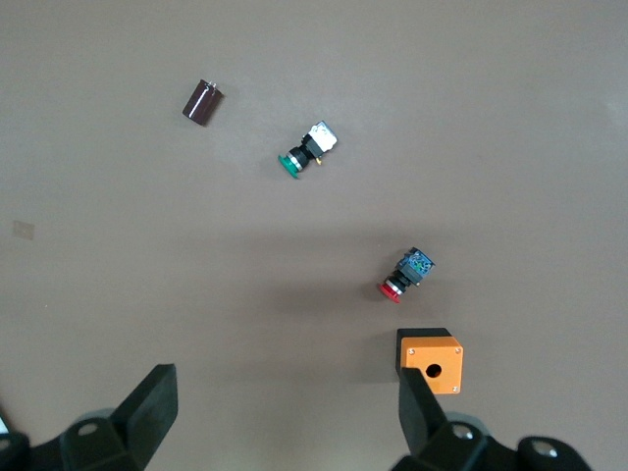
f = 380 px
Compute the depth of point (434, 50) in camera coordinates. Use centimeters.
50.0 cm

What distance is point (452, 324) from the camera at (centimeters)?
57.1 cm

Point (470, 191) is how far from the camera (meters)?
0.535 m

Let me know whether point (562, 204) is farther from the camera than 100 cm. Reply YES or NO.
NO

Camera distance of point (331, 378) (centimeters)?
58.6 cm

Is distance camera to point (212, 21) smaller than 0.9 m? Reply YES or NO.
YES

